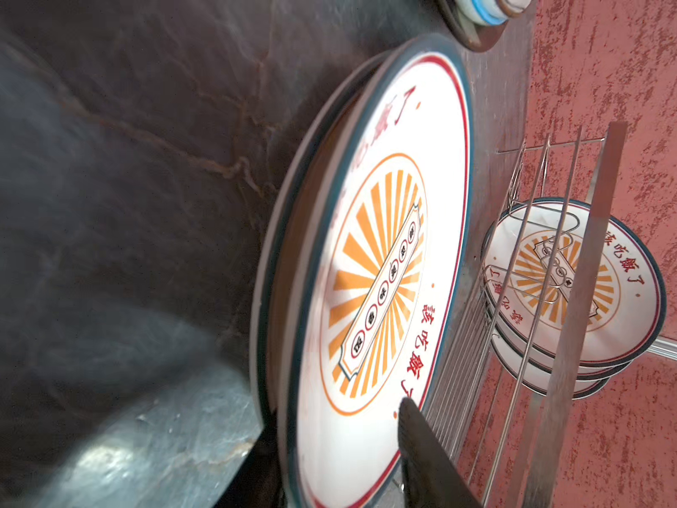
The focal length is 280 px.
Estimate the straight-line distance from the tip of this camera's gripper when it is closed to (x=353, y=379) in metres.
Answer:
0.043

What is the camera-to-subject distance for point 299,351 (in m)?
0.071

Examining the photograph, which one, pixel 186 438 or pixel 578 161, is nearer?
pixel 186 438

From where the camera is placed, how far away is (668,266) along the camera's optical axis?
542mm

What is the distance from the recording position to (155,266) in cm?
8.0

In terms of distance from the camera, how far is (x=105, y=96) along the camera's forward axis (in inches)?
2.54

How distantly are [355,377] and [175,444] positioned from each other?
7.5cm

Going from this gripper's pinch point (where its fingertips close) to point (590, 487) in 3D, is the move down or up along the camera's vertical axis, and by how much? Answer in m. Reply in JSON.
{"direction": "down", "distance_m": 0.433}

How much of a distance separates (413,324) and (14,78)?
0.197m

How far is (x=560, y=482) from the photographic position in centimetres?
64.0

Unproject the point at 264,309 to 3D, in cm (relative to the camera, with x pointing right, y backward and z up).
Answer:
(-2.0, -7.9, -1.4)

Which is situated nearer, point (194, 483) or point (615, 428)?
point (194, 483)

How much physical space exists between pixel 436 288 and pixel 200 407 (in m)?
0.171

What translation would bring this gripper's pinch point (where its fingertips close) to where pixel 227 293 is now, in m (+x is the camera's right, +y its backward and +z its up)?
(-0.040, -0.004, 0.038)

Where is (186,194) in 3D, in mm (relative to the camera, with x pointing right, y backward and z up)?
(-43, -82, 16)

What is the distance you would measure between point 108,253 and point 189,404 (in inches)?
2.10

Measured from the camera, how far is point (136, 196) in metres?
0.073

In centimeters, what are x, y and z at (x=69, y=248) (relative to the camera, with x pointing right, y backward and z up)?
(-6.0, -6.5, 0.1)

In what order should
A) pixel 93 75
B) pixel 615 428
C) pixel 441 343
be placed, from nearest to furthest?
1. pixel 93 75
2. pixel 441 343
3. pixel 615 428

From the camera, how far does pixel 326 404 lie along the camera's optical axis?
119 millimetres

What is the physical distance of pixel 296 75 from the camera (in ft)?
0.332

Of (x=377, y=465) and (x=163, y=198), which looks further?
(x=377, y=465)

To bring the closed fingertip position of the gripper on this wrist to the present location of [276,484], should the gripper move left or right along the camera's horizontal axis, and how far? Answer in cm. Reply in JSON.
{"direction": "left", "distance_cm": 1.7}

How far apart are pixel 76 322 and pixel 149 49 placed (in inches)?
2.47

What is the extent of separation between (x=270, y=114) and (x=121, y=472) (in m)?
0.111

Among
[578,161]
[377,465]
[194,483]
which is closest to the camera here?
[194,483]

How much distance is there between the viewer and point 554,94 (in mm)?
440
